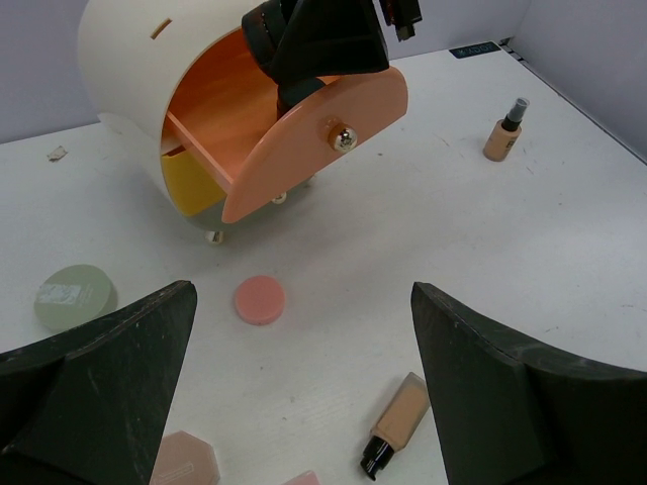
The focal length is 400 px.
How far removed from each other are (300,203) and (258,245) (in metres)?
0.086

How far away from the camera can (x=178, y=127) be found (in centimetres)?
31.6

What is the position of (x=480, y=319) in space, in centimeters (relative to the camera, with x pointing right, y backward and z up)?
(4.3, -10.4, -1.9)

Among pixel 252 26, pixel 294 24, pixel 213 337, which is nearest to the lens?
pixel 294 24

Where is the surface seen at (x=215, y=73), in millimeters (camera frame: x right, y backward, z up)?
(-98, -387, 170)

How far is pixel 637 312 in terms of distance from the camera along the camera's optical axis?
47.2 centimetres

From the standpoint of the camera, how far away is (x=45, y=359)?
75 millimetres

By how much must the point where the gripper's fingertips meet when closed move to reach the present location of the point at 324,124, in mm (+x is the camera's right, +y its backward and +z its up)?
(12, -157, 111)

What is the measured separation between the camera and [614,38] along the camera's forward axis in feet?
2.195

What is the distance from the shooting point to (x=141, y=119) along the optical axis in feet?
1.129

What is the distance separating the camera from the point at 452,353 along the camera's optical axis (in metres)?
0.105

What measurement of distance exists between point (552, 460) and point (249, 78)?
39.6 cm

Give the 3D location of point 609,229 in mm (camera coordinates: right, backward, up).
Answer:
(405, -542, 23)

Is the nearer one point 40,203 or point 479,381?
point 479,381

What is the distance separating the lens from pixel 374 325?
1.465ft

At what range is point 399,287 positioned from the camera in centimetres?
47.5

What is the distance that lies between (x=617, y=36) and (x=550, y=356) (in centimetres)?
83.4

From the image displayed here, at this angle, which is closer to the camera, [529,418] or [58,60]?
[529,418]

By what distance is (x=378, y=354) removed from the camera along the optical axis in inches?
16.87

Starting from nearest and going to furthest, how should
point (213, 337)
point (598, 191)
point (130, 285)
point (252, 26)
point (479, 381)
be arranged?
point (479, 381) < point (252, 26) < point (213, 337) < point (130, 285) < point (598, 191)

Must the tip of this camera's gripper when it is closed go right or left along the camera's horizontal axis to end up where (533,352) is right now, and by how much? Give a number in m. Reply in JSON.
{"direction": "right", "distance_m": 0.050}

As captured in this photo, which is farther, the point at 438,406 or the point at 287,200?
the point at 287,200

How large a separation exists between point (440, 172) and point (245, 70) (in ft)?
1.069

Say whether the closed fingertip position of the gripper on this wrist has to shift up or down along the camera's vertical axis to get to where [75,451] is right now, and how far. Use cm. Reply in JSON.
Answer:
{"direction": "down", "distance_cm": 2.4}

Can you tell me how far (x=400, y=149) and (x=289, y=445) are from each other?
1.445ft

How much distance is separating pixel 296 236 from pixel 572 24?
67.1 cm

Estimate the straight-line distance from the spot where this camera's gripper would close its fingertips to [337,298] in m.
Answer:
0.318
